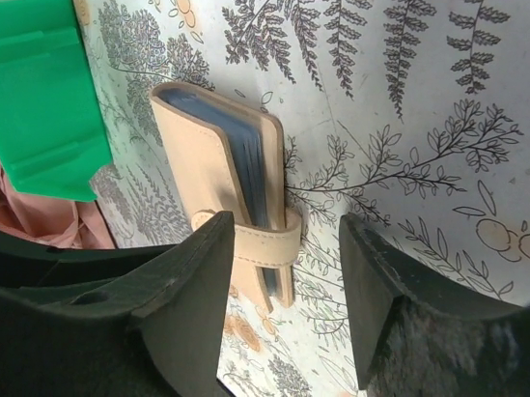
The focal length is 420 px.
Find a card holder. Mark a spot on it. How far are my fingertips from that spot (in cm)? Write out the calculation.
Where the fingertips would meet: pixel (286, 221), depth ≈ 14.9 cm
Card holder: pixel (223, 146), depth ≈ 15.4 cm
Forward = object depth − fingertip depth = 15.4 − 14.9 = 0.5 cm
Right of the fingertips ≈ -2.3 cm
Down from the fingertips ≈ -2.7 cm
Total distance = √(forward² + right² + down²) = √(0.5² + (-2.3)² + (-2.7)²) = 3.6 cm
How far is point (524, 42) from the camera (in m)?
0.085
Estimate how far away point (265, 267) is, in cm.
19.1
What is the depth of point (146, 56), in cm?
22.7
